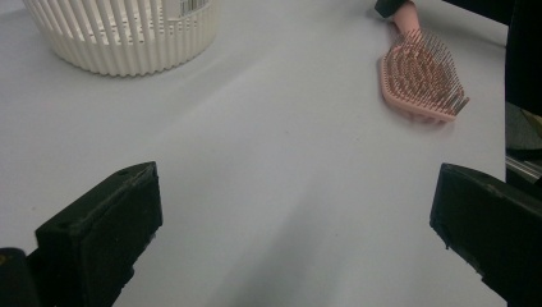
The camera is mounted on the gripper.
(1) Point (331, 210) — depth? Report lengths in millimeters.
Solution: Its depth is about 184 millimeters.
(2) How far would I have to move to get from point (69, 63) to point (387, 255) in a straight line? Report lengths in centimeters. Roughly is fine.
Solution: Looks like 28 centimeters.
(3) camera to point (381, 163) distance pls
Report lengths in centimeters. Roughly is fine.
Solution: Close to 22 centimeters.
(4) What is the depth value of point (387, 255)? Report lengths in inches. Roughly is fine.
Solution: It's about 7 inches away.
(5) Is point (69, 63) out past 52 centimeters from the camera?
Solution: No
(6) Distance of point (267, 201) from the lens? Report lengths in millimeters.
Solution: Somewhere near 180 millimeters.
